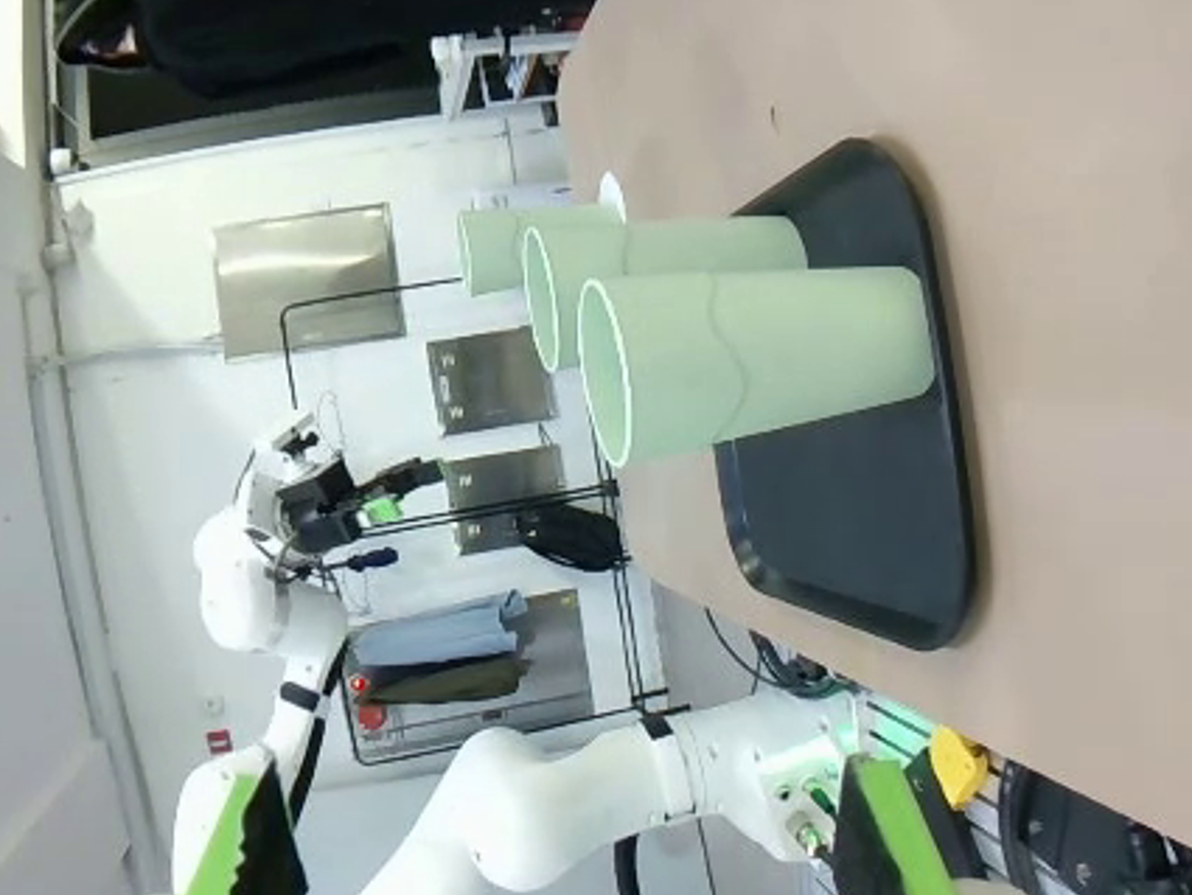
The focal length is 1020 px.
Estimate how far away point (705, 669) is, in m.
3.89
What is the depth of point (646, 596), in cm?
443.5
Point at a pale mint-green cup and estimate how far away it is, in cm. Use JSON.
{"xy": [696, 357], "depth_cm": 42.1}
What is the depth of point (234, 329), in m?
4.21
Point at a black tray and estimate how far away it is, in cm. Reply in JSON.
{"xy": [848, 506], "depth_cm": 58.3}
